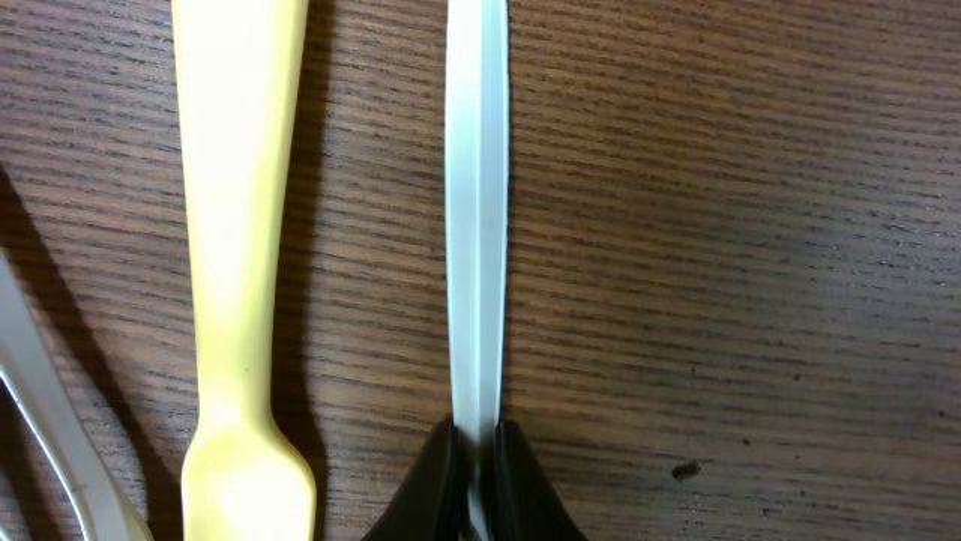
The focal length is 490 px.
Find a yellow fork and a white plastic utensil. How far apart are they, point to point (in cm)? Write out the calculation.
Yellow fork: pixel (237, 36), depth ≈ 7.7 cm
White plastic utensil: pixel (475, 110), depth ≈ 8.7 cm
Difference across the image ≈ 3.9 cm
Depth difference = 8.7 − 7.7 = 1.0 cm
Distance = √(difference across the image² + depth difference²) = √(3.9² + 1.0²) = 4.0 cm
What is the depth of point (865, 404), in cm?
10.0
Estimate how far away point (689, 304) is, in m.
0.095
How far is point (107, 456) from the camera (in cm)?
9.8
